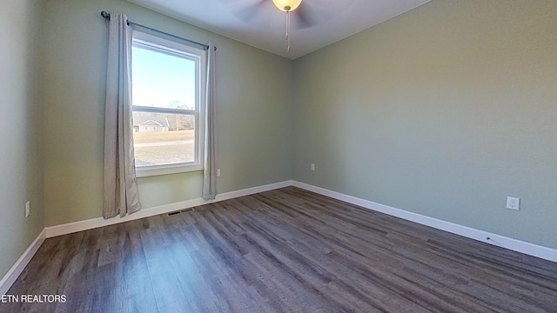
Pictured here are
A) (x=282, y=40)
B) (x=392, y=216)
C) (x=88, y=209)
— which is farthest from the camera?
(x=282, y=40)

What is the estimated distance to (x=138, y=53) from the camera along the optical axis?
275cm

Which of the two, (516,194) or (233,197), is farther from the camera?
(233,197)

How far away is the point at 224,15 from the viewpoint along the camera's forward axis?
282 cm

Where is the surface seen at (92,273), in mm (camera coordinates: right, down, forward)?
(-1472, 927, 1698)

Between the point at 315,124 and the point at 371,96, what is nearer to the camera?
the point at 371,96

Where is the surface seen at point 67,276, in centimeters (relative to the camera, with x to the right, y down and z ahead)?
(-162, 93, 165)

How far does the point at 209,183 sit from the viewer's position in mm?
3344

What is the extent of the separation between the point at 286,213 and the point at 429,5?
312 cm

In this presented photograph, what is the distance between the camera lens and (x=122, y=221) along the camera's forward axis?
2.66 metres

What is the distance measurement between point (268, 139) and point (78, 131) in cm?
272

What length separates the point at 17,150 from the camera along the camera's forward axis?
5.62ft

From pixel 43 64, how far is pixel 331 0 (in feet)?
10.2

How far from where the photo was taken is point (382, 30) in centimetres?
298

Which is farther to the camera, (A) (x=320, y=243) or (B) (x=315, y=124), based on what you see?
(B) (x=315, y=124)

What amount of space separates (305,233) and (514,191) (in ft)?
6.88

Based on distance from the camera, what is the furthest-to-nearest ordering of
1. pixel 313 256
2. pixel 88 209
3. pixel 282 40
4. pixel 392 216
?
1. pixel 282 40
2. pixel 392 216
3. pixel 88 209
4. pixel 313 256

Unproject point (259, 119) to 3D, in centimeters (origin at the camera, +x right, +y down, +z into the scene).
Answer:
(-35, -69, 403)

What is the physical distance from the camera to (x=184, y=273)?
5.66 feet

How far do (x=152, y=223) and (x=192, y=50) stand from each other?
8.03 ft

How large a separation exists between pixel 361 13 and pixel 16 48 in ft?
11.2

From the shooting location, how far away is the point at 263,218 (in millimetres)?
2850

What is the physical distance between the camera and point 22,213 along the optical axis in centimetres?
177
